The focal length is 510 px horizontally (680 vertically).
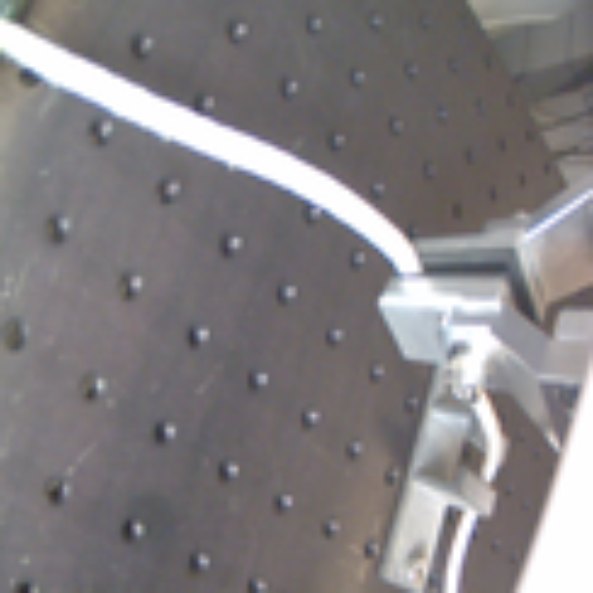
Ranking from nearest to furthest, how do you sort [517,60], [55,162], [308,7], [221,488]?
[55,162] < [221,488] < [308,7] < [517,60]

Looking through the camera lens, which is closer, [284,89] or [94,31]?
[94,31]

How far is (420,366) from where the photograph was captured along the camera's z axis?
21.7 centimetres

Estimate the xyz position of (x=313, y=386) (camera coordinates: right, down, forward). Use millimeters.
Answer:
(6, 24, 183)

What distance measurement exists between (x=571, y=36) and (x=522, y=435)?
629 millimetres

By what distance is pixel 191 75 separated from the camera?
0.155m

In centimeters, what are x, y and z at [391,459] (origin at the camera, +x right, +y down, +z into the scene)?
(4.0, 5.1, 20.7)

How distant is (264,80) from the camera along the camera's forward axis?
0.172 metres

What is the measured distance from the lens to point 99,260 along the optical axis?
5.45 inches

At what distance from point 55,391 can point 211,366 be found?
49 millimetres

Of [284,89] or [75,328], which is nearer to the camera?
[75,328]

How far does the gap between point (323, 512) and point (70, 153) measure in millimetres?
129

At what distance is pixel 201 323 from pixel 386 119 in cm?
10.4

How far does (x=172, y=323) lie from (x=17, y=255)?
0.049m

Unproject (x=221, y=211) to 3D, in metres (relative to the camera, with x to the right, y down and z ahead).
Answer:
(-0.024, -0.020, 0.161)

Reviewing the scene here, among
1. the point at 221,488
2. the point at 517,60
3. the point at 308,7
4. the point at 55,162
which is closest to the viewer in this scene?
the point at 55,162

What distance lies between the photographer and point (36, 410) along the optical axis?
0.127 m

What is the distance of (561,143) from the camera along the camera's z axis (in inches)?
48.39

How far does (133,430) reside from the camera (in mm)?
144

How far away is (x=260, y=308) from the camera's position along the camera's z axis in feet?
0.557

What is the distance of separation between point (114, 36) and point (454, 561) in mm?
215

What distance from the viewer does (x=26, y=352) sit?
0.413 feet

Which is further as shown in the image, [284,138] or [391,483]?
[391,483]
